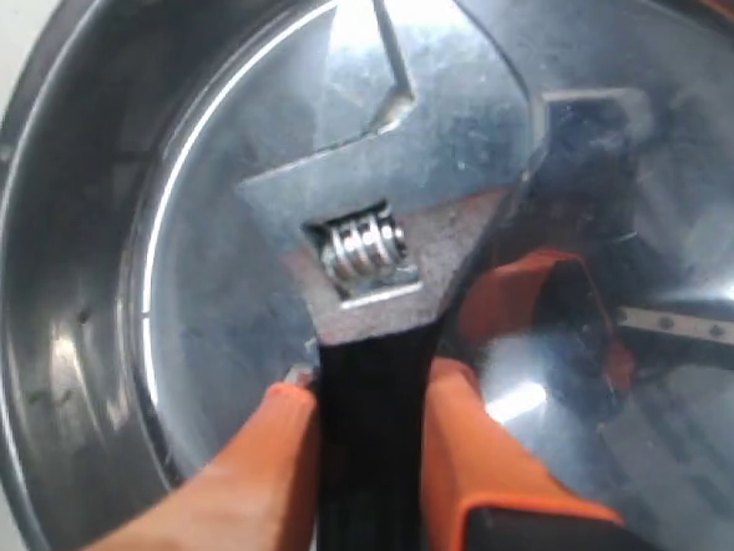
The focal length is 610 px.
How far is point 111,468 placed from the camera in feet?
0.585

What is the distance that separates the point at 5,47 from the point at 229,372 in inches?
4.38

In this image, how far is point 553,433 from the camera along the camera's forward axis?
14.7 cm

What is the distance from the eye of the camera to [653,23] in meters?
0.122

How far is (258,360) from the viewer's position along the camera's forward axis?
0.560 feet

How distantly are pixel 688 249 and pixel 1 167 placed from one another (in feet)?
0.513

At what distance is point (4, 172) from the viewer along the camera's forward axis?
0.147m

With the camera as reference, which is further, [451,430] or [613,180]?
[613,180]

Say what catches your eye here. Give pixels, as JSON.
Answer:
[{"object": "wrench", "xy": [390, 183]}]

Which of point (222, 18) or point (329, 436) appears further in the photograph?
point (222, 18)

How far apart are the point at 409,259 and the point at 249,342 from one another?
8.9 cm

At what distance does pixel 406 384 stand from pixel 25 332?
11.3cm

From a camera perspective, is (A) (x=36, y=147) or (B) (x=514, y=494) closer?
(B) (x=514, y=494)

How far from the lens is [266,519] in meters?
0.068

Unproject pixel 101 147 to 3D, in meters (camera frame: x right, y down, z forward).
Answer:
(-0.067, -0.032, 0.155)

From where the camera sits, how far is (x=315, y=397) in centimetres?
10.1

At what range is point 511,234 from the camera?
141 mm

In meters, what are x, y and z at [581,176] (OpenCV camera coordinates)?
(0.047, -0.022, 0.134)
